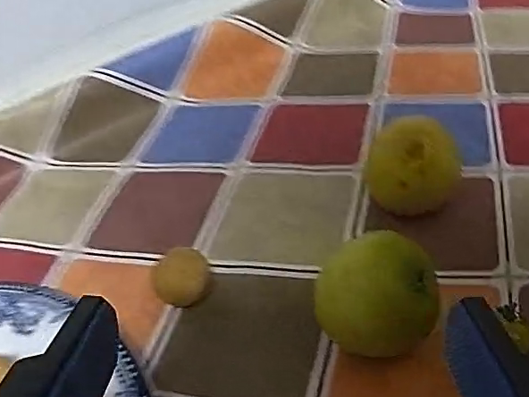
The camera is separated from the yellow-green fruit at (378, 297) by 190mm.
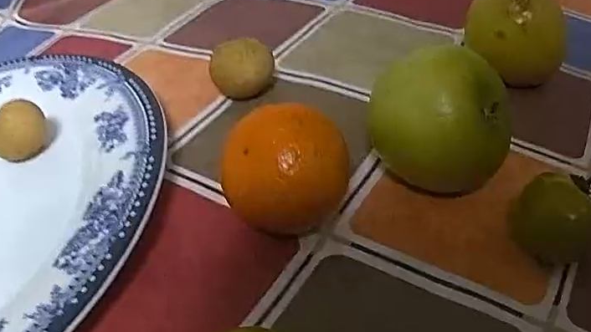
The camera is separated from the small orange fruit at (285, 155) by 145mm.
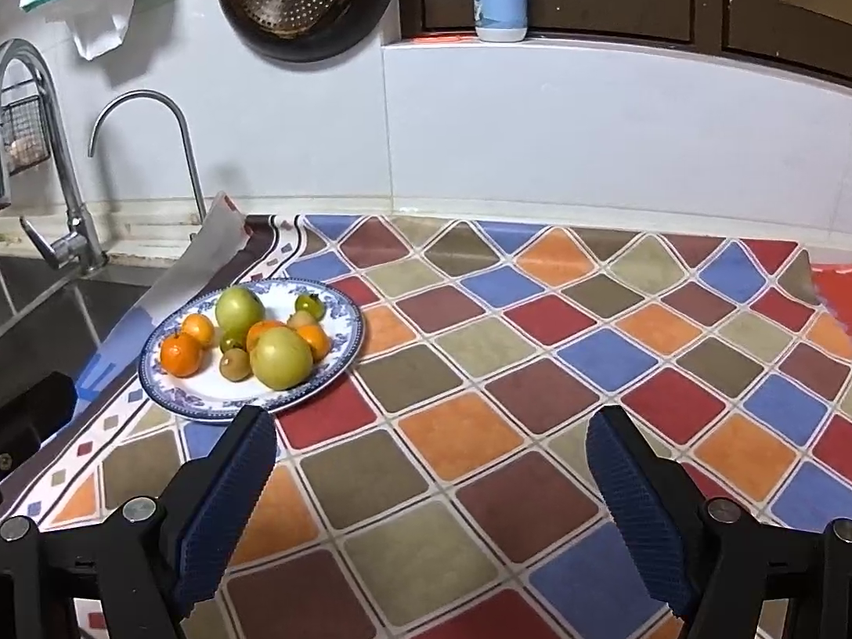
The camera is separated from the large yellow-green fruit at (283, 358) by 354mm.
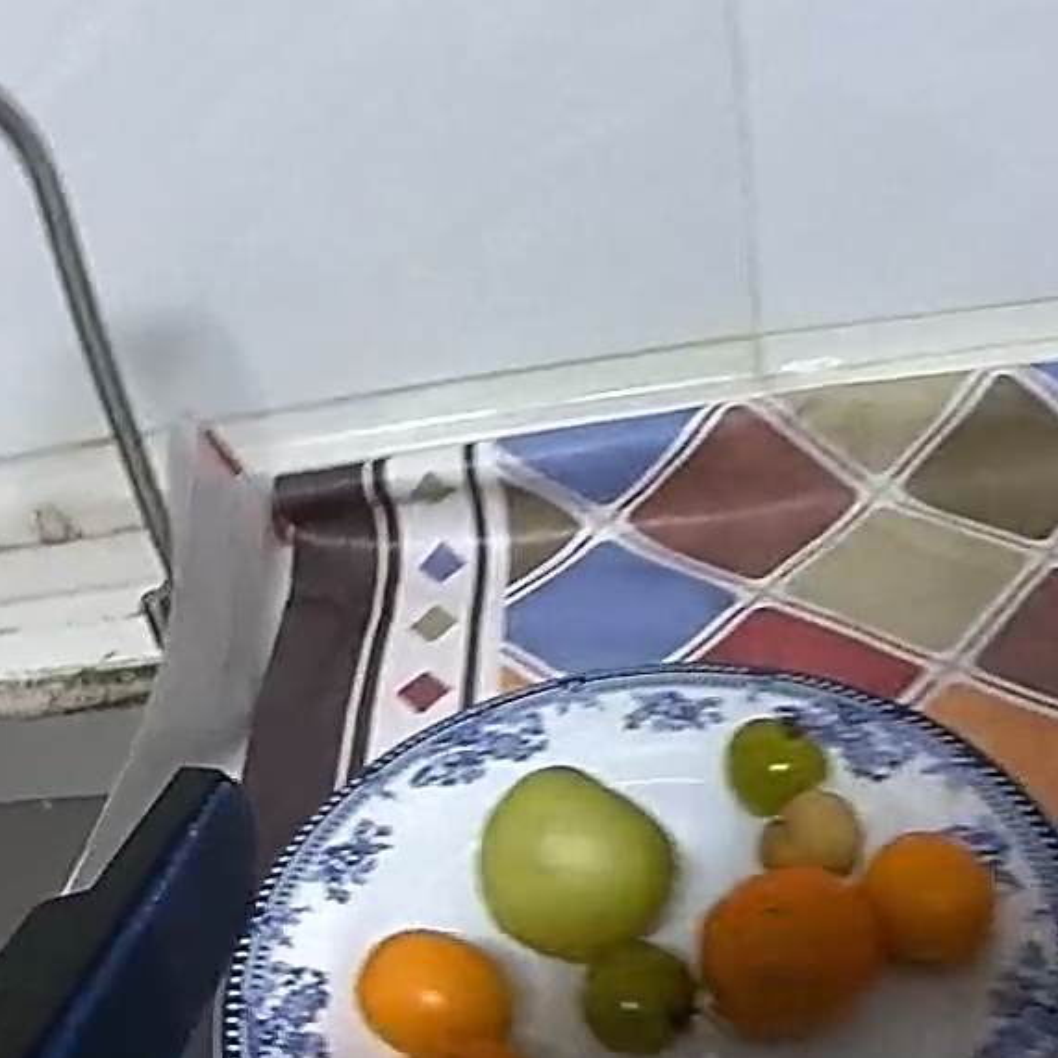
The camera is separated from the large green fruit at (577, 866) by 256mm.
